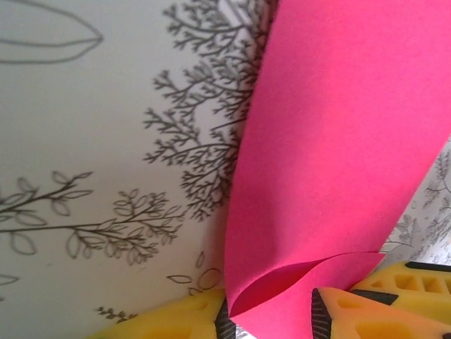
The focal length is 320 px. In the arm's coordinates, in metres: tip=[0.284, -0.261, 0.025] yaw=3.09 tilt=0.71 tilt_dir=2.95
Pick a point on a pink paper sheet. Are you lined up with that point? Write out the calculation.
Pink paper sheet: at (372, 73)
Going straight down, the gripper lands at: (261, 290)
Error right in the image ≈ 0.041 m
Error up in the image ≈ 0.058 m
Image right, in the arm's axes = (cos(yaw), sin(yaw)) = (cos(3.09), sin(3.09)) = (-0.999, 0.052)
Image up, in the arm's axes = (-sin(yaw), cos(yaw)) = (-0.052, -0.999)
Move = error right * image right + error up * image up = 0.041 * (-0.999, 0.052) + 0.058 * (-0.052, -0.999) = (-0.044, -0.056) m
Goal = tip + move = (0.284, -0.261) + (-0.044, -0.056) = (0.240, -0.317) m
Distance to move = sqrt((-0.044)^2 + (-0.056)^2) = 0.071 m
Lined up (within 0.02 m)? 0.071 >= 0.02, so no
